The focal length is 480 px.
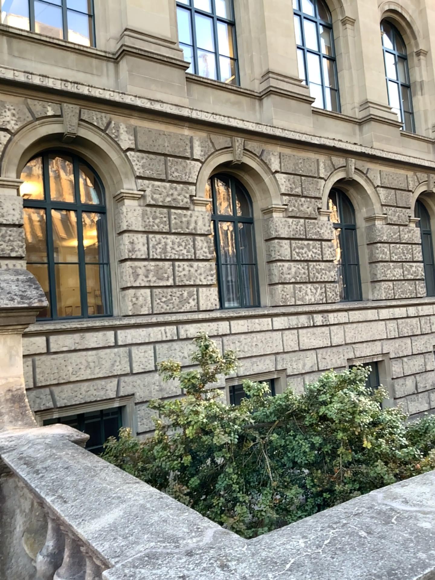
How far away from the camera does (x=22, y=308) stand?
11.3ft

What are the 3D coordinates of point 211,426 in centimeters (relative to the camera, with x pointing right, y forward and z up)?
(-3, 280, -82)

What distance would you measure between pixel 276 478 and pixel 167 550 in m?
1.79

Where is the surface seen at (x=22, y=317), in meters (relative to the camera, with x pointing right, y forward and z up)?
(-1.38, 3.44, -0.24)

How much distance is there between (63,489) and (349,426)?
1.61 metres

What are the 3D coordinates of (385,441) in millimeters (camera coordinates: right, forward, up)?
(1003, 2873, -940)

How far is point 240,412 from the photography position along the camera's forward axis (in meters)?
2.95

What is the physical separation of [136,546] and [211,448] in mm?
1674

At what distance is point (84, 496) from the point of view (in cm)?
172

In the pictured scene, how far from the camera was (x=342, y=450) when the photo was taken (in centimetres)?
280

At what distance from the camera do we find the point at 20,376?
11.3 ft

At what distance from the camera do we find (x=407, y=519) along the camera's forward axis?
55.2 inches

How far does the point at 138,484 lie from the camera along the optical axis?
1.77 m

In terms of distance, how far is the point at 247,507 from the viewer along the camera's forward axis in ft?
8.81

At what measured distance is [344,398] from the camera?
2.74m
